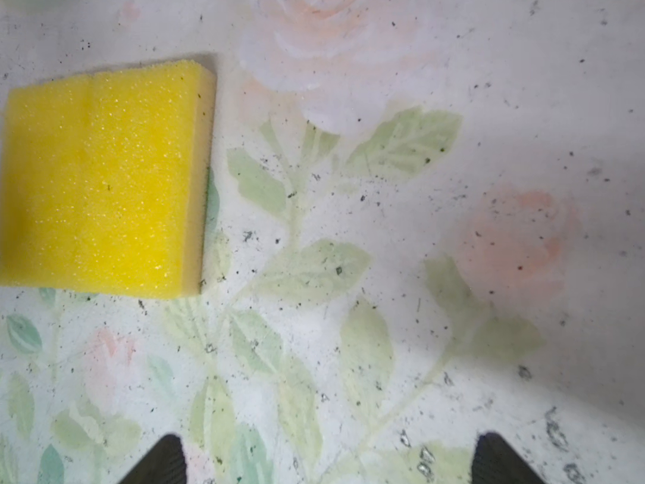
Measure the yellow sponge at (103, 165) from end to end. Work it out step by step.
Real size ~ 11.3 cm
Opposite edges: (94, 291), (111, 72)
Size in pixels = sqrt((111 - 94)**2 + (291 - 72)**2) = 220 px
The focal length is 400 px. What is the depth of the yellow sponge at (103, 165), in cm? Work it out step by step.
Distance from the camera = focal length * real size / size in pixels = 400 * 11.3 / 220 = 20.5 cm
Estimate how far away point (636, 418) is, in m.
0.15
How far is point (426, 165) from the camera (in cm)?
18.0
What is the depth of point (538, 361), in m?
0.16
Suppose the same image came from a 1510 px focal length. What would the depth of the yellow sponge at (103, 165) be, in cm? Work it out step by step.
Distance from the camera = focal length * real size / size in pixels = 1510 * 11.3 / 220 = 77.6 cm
